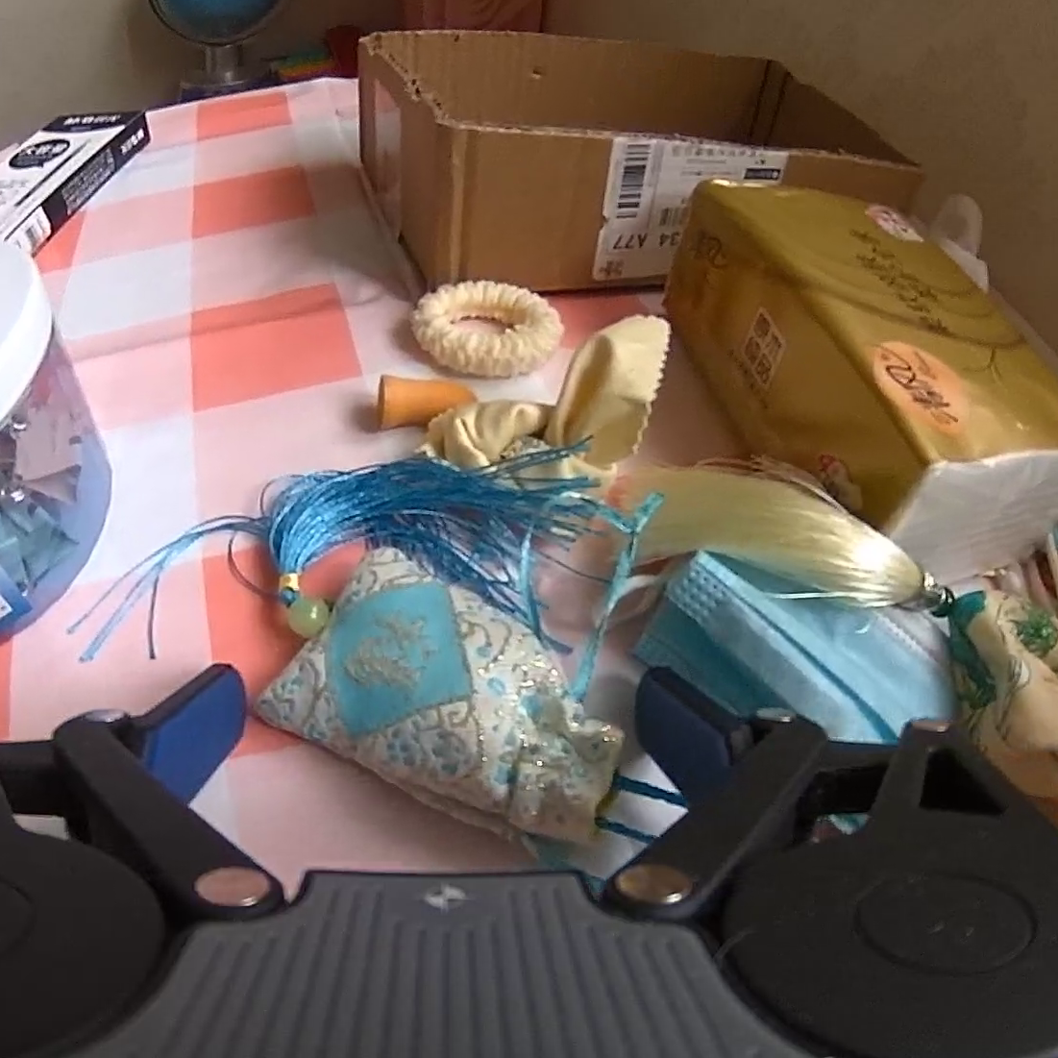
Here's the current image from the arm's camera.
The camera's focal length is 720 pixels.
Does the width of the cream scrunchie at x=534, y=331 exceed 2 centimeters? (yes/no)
Yes.
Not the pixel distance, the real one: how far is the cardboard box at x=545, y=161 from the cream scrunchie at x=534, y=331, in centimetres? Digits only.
5.6
